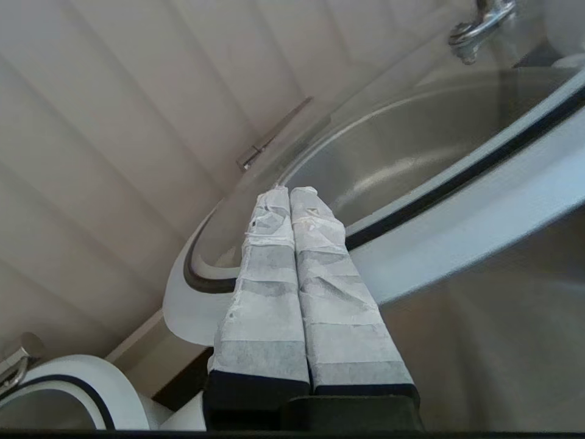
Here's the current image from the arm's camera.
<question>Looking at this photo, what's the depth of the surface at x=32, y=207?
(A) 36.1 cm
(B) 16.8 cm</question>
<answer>(A)</answer>
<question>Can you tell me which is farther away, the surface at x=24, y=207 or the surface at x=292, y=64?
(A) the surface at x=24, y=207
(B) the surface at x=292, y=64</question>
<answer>(B)</answer>
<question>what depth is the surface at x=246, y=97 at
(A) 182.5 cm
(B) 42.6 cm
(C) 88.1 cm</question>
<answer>(B)</answer>
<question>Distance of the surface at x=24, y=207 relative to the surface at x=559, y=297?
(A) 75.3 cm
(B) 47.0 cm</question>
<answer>(B)</answer>
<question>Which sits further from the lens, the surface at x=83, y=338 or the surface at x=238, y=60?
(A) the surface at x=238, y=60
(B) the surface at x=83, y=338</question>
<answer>(B)</answer>
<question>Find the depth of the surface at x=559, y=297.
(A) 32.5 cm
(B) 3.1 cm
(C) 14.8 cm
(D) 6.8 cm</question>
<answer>(A)</answer>
